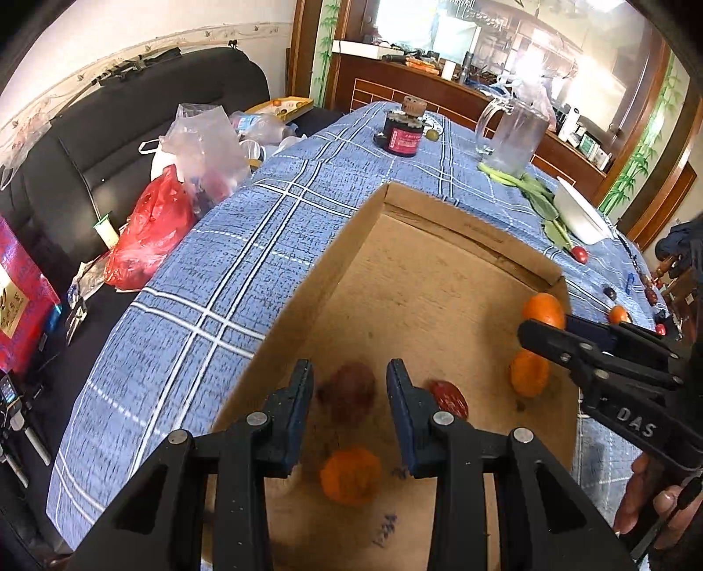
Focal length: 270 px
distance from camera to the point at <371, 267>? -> Close to 0.216 m.
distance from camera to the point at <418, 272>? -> Close to 0.221 m.
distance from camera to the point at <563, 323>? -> Close to 0.132 m.
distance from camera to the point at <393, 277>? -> Close to 0.213 m.
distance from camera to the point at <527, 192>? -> Close to 0.359 m.
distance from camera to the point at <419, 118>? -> Close to 0.457 m.
